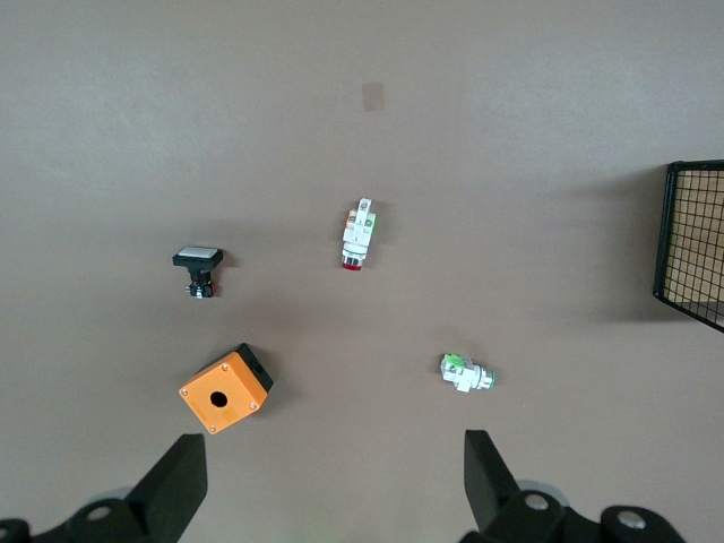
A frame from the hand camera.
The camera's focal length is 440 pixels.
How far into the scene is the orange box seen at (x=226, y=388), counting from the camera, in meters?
~0.525 m.
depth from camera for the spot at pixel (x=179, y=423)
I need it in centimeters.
~61.5 cm.
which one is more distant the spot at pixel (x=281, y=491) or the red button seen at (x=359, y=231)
The spot at pixel (x=281, y=491).
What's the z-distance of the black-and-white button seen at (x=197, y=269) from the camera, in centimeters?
~52.0 cm.
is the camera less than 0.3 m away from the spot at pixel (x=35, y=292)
No.
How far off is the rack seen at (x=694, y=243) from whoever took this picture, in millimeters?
~468 mm.
